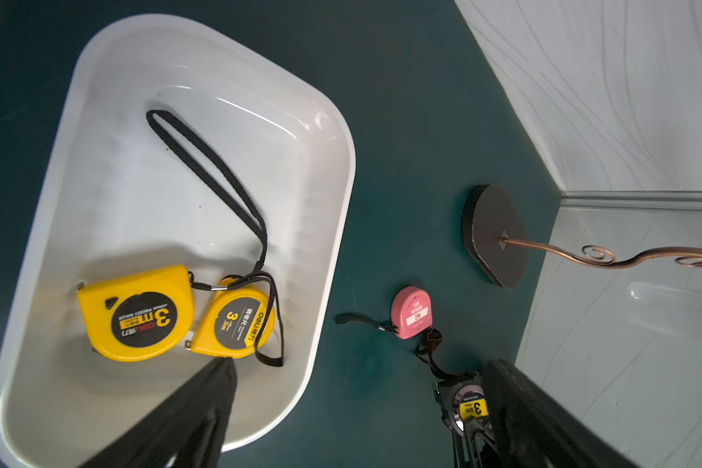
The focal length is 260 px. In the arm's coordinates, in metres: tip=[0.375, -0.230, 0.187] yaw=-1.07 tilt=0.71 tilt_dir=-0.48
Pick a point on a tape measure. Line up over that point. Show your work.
Tape measure: at (137, 309)
Going straight down, the gripper lands at: (257, 279)
Gap right in the picture ≈ -0.075 m
Gap up in the picture ≈ -0.007 m
Picture right, in the arm's axes = (cos(yaw), sin(yaw)) = (cos(-1.07), sin(-1.07)) = (0.480, -0.877)
Picture up, in the arm's axes = (-sin(yaw), cos(yaw)) = (0.877, 0.480)
Move = gap right × picture right + gap up × picture up = -0.075 × (0.480, -0.877) + (-0.007) × (0.877, 0.480) = (-0.042, 0.062) m
Target = tip + move = (0.375, -0.230) + (-0.042, 0.062) = (0.333, -0.168) m
Distance to move = √((-0.042)² + 0.062²) = 0.075 m
Lined up before the move (within 0.02 m)? 0.075 ≥ 0.02, so no
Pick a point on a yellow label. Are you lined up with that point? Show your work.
Yellow label: at (472, 408)
Going straight down, the gripper lands at: (257, 279)
Gap right in the picture ≈ 0.224 m
Gap up in the picture ≈ -0.174 m
Picture right, in the arm's axes = (cos(yaw), sin(yaw)) = (cos(-1.07), sin(-1.07)) = (0.480, -0.877)
Picture up, in the arm's axes = (-sin(yaw), cos(yaw)) = (0.877, 0.480)
Move = gap right × picture right + gap up × picture up = 0.224 × (0.480, -0.877) + (-0.174) × (0.877, 0.480) = (-0.045, -0.280) m
Target = tip + move = (0.375, -0.230) + (-0.045, -0.280) = (0.330, -0.510) m
Distance to move = √((-0.045)² + (-0.280)²) = 0.284 m
Lined up (within 0.02 m)? 0.284 ≥ 0.02, so no
